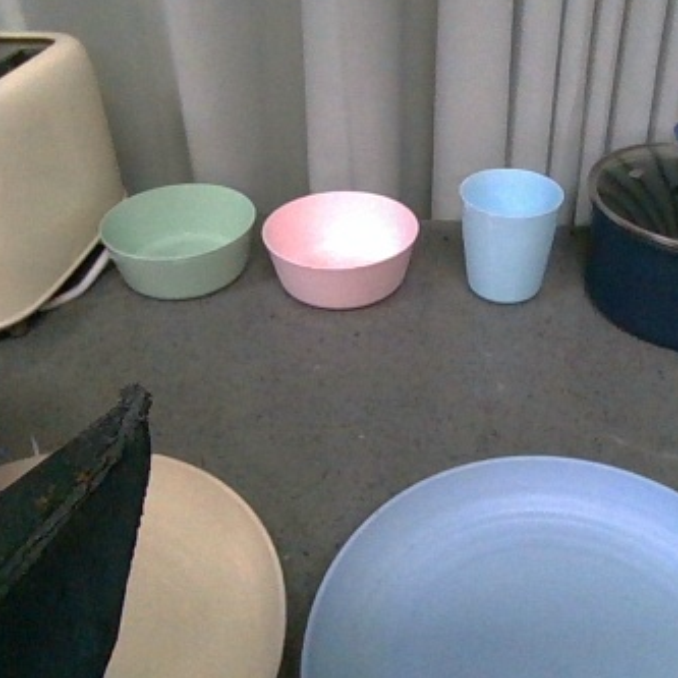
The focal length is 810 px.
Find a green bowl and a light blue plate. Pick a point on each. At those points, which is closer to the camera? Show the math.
Green bowl: pixel (176, 239), depth: about 67.7 cm
Light blue plate: pixel (520, 589), depth: about 39.2 cm
Depths: 39.2 < 67.7
Answer: light blue plate
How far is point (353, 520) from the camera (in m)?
0.44
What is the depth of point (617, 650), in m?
0.36
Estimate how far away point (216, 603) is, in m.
0.38
